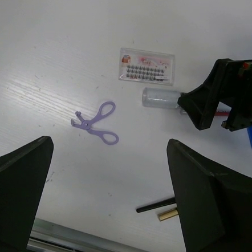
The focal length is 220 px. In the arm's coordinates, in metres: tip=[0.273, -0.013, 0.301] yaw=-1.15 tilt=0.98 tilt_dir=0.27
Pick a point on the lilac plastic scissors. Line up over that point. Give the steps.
Lilac plastic scissors: at (86, 125)
Going straight down, the gripper lands at: (82, 137)
Offset right in the picture ≈ 0.007 m
Offset up in the picture ≈ 0.022 m
Picture right, in the arm's axes = (cos(yaw), sin(yaw)) = (cos(-1.15), sin(-1.15)) = (0.408, -0.913)
Picture up, in the arm's axes = (-sin(yaw), cos(yaw)) = (0.913, 0.408)
Move = offset right × picture right + offset up × picture up = 0.007 × (0.408, -0.913) + 0.022 × (0.913, 0.408) = (0.023, 0.003) m
New position = tip + move = (0.273, -0.013) + (0.023, 0.003) = (0.296, -0.010) m
Distance to move = √(0.023² + 0.003²) = 0.023 m
Lined up before the move (within 0.02 m)? 0.023 ≥ 0.02, so no
